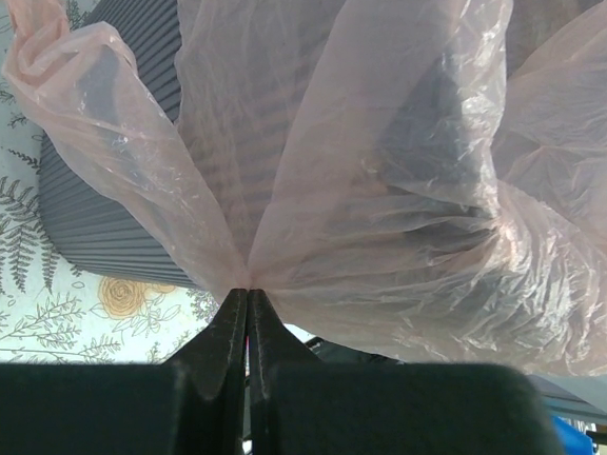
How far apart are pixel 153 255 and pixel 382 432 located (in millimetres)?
216

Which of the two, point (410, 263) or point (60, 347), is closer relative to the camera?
point (410, 263)

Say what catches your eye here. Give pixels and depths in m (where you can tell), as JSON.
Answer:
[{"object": "bin wall", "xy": [102, 220], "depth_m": 0.239}, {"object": "film", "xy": [397, 157]}]

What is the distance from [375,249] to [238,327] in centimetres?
4.3

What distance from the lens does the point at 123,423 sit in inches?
1.17

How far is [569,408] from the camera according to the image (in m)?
0.59

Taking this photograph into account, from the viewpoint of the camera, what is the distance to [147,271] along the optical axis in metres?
0.25

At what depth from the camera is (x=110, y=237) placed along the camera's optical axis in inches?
9.64

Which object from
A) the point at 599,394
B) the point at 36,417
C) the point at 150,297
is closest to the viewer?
the point at 36,417

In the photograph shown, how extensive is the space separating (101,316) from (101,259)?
7.9cm

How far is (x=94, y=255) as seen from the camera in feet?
0.89

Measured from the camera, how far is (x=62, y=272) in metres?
0.31

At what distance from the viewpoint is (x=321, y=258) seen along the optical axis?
0.419ft

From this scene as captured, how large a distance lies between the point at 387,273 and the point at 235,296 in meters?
0.04

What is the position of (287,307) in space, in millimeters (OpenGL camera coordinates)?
(-5, -24, -135)

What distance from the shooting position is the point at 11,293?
27.9cm

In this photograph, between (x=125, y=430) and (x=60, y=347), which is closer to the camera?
(x=125, y=430)

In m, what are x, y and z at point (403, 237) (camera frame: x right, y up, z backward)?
(0.026, -0.003, -0.122)
